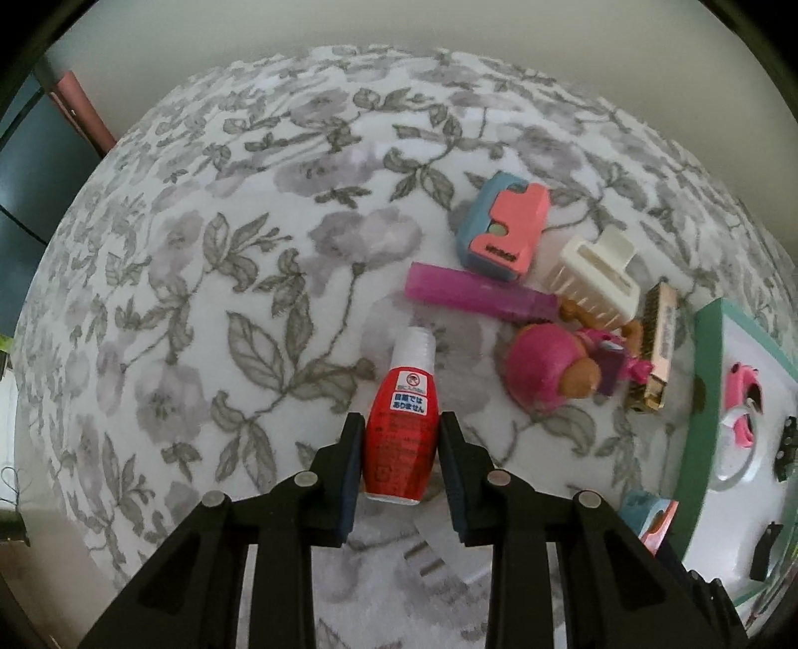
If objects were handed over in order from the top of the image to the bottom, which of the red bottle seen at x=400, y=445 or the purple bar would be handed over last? the red bottle
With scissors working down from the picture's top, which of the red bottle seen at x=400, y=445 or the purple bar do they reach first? the purple bar
